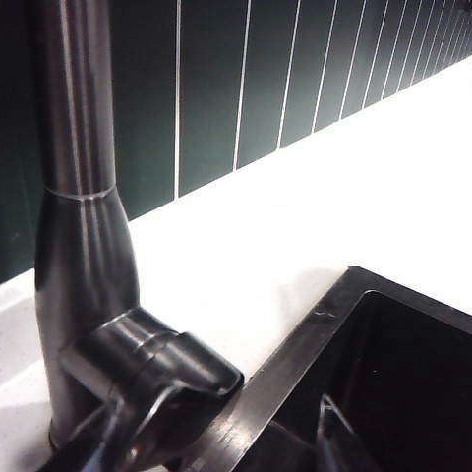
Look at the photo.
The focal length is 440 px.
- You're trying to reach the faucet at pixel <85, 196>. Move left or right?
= left
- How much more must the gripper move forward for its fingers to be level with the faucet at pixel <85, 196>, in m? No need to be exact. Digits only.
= 0.08
